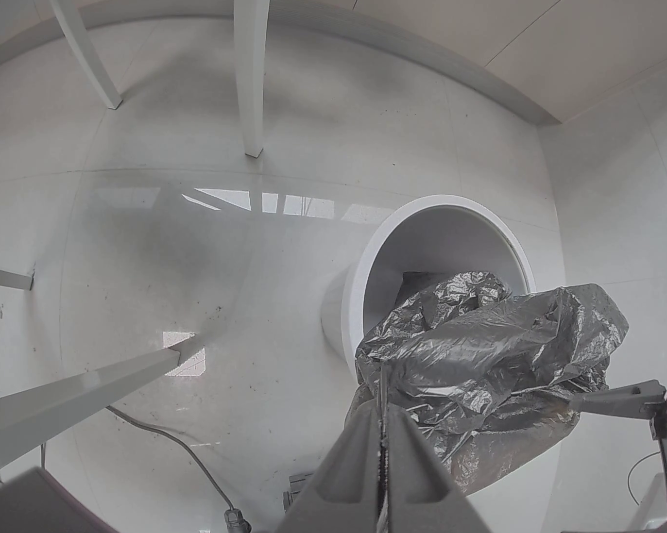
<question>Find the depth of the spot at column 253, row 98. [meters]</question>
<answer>0.292 m</answer>
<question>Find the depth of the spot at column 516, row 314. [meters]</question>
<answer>0.116 m</answer>
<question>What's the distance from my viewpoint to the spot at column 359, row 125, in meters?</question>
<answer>0.502 m</answer>
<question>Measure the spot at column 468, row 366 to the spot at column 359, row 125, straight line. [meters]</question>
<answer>0.534 m</answer>
